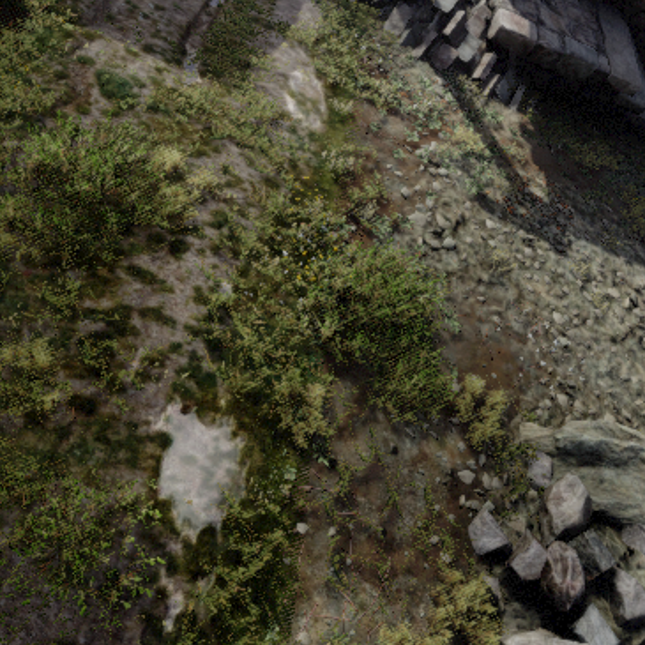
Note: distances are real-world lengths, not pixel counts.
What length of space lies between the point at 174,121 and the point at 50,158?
2.01 meters

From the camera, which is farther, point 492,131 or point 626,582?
point 492,131

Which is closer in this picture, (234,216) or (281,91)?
(234,216)

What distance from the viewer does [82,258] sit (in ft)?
19.7

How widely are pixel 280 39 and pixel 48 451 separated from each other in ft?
22.7

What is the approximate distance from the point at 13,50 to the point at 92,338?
408 centimetres

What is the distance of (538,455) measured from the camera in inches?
278

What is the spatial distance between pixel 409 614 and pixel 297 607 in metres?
1.13

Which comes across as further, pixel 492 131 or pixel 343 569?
pixel 492 131

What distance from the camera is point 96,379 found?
5.53m

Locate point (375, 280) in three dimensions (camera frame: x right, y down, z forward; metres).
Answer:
(0.66, -0.56, 6.96)

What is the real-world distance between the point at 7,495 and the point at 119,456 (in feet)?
2.87

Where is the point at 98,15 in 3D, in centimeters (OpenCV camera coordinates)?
(-312, -430, 751)

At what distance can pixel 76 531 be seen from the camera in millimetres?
4893

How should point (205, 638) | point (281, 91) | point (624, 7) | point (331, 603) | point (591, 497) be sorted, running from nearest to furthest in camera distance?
point (205, 638)
point (331, 603)
point (591, 497)
point (281, 91)
point (624, 7)

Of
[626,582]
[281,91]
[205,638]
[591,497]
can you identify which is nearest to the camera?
[205,638]

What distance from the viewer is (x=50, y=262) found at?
584 cm

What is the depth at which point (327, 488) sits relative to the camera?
19.8 ft

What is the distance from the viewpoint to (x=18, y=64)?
266 inches

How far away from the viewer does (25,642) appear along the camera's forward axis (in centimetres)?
456

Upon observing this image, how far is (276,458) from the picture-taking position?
5.92 meters

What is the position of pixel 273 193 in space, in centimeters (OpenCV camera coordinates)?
(-65, -173, 732)

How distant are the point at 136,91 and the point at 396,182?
12.8ft
